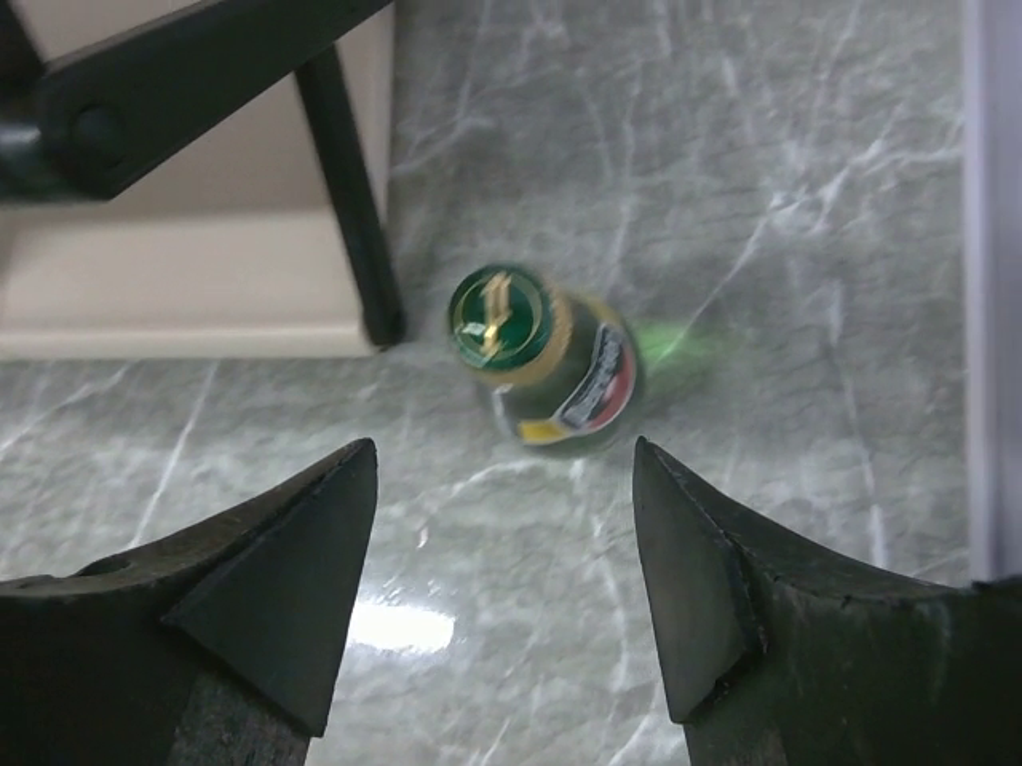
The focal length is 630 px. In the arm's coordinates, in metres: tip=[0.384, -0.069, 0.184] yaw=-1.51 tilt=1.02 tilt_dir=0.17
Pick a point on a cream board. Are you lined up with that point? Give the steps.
Cream board: at (217, 259)
Spot straight below the gripper: (577, 460)
Gap right in the image: about -0.192 m
Gap up in the image: about 0.107 m
Image right, in the arm's axes = (cos(yaw), sin(yaw)) = (cos(-1.51), sin(-1.51)) = (0.061, -0.998)
Image up, in the arm's axes = (-sin(yaw), cos(yaw)) = (0.998, 0.061)
Move = gap right * image right + gap up * image up = -0.192 * (0.061, -0.998) + 0.107 * (0.998, 0.061) = (0.095, 0.198) m
New position = tip + move = (0.384, -0.069) + (0.095, 0.198) = (0.479, 0.129) m
Distance to move = sqrt(0.095^2 + 0.198^2) = 0.220 m
Lined up (within 0.02 m)? 0.220 >= 0.02, so no
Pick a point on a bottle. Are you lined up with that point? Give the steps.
Bottle: at (551, 355)
Spot straight below the gripper: (577, 460)
Gap right in the image: about 0.012 m (as if seen from straight overhead; perspective puts the point's pixel left of the landing spot)
Gap up in the image: about 0.023 m
Image right, in the arm's axes = (cos(yaw), sin(yaw)) = (cos(-1.51), sin(-1.51)) = (0.061, -0.998)
Image up, in the arm's axes = (-sin(yaw), cos(yaw)) = (0.998, 0.061)
Move = gap right * image right + gap up * image up = 0.012 * (0.061, -0.998) + 0.023 * (0.998, 0.061) = (0.024, -0.011) m
New position = tip + move = (0.384, -0.069) + (0.024, -0.011) = (0.408, -0.080) m
Distance to move = sqrt(0.024^2 + (-0.011)^2) = 0.026 m
Lined up (within 0.02 m)? 0.026 >= 0.02, so no
